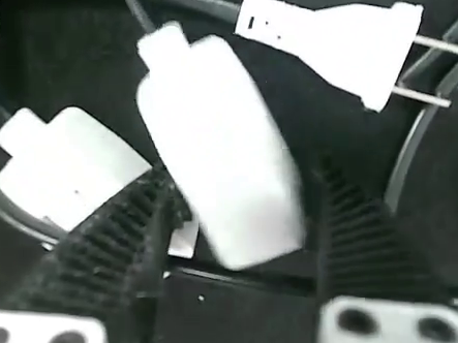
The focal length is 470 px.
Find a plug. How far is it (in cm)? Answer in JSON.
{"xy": [346, 54], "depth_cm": 10.9}
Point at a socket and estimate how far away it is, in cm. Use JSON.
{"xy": [219, 167], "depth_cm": 10.9}
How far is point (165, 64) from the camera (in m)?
0.105
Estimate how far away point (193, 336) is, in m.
0.160
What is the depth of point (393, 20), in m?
0.107
